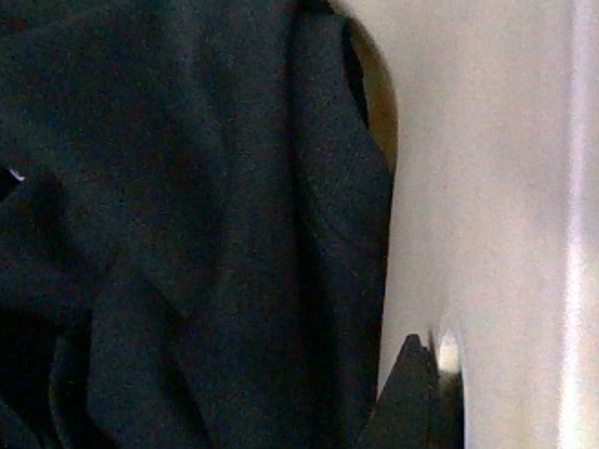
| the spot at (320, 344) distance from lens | 17.3 cm |
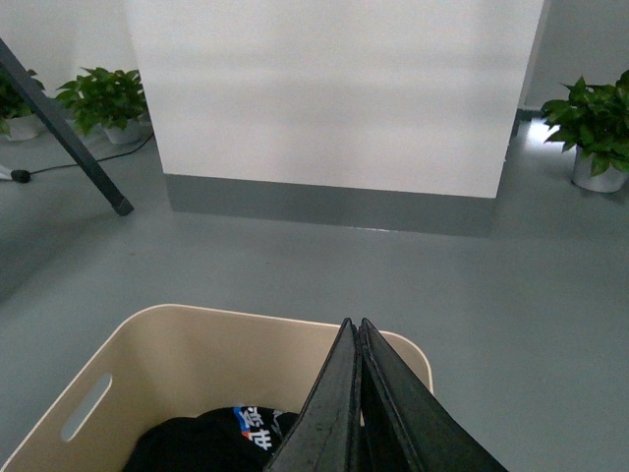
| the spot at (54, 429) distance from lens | 37.2 cm |
